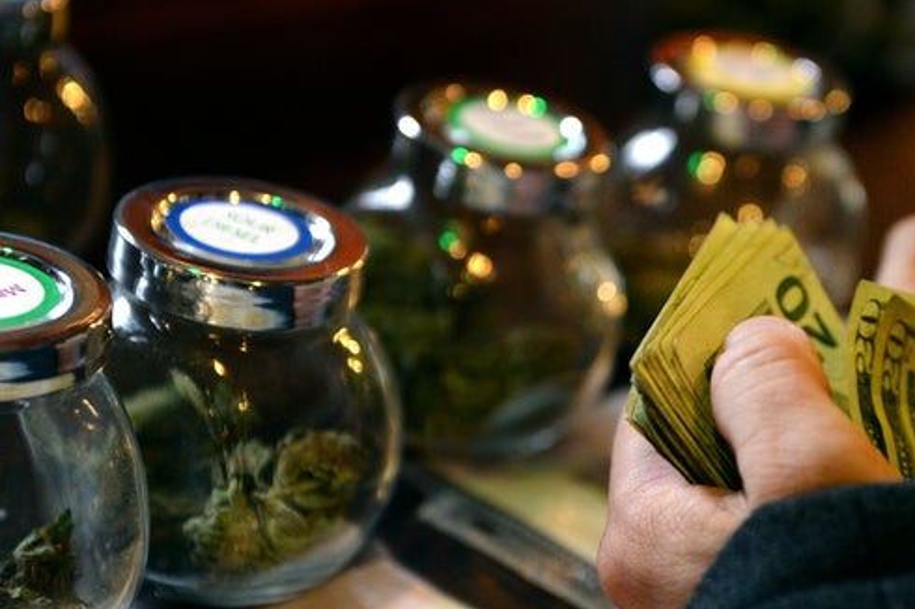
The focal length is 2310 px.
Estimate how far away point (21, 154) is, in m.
0.790
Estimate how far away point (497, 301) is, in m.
0.781
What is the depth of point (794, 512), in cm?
58.5
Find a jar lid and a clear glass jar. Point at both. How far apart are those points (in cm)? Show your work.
Jar lid: pixel (236, 253), depth ~ 64.2 cm
Clear glass jar: pixel (251, 387), depth ~ 65.2 cm
Offset across the image ~ 3.7 cm
Depth offset = 65.2 - 64.2 = 1.0 cm
Distance = sqrt(offset across the image**2 + depth offset**2) = sqrt(3.7**2 + 1.0**2) = 3.8 cm
